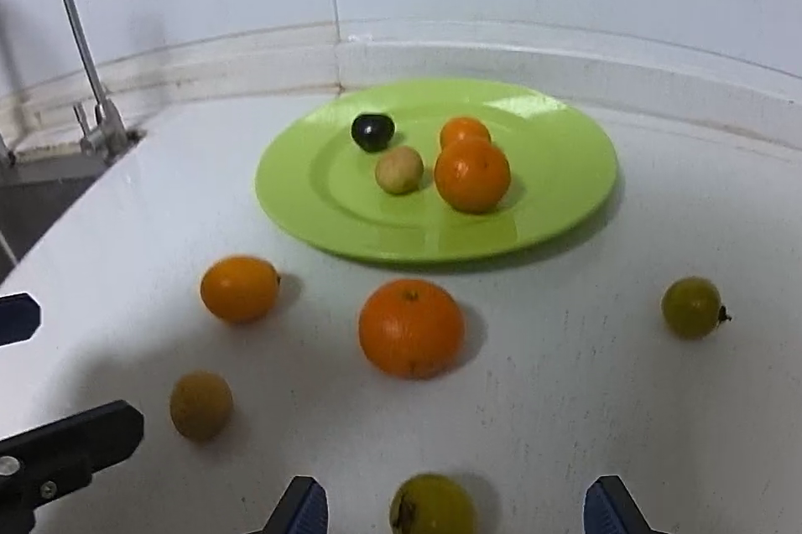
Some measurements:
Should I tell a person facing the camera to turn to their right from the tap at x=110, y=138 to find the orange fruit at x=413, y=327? No.
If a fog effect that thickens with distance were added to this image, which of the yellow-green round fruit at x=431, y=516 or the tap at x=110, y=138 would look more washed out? The tap.
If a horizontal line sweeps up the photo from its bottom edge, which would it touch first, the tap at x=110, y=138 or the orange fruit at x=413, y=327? The orange fruit.
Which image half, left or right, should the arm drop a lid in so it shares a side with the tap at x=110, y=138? Left.
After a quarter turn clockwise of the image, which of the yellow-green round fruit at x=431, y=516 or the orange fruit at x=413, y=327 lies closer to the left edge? The yellow-green round fruit.
